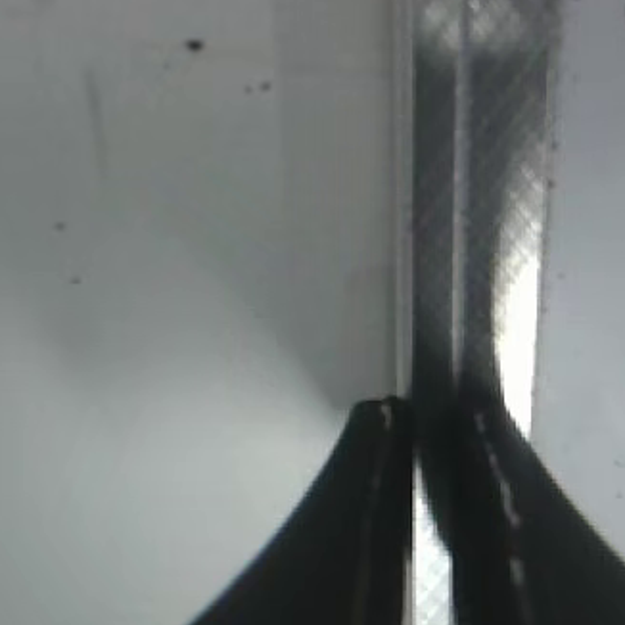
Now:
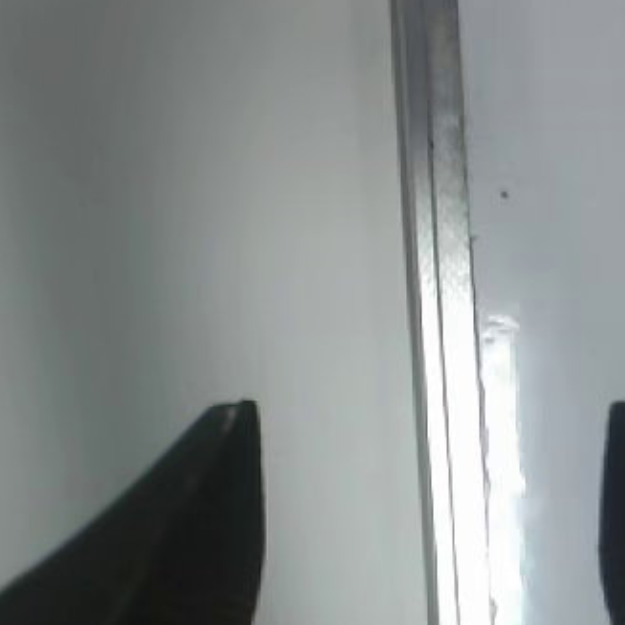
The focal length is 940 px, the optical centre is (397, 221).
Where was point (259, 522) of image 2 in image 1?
on the gripper
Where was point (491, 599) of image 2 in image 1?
out of view
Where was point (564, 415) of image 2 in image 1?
out of view
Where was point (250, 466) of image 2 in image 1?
on the gripper
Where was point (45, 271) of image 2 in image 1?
out of view
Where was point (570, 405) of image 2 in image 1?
out of view
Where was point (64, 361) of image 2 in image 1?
out of view
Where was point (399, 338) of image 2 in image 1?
out of view
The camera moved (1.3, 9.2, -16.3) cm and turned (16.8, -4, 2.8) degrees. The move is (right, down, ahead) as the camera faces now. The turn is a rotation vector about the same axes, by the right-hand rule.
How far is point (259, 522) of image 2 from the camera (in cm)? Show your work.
Same point in image 1: it moves with the camera, so can't triangulate
Estimated depth ~ 11.7 cm
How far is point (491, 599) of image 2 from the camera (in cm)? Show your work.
Same point in image 1: out of view, so can't triangulate
Estimated depth ~ 28.9 cm
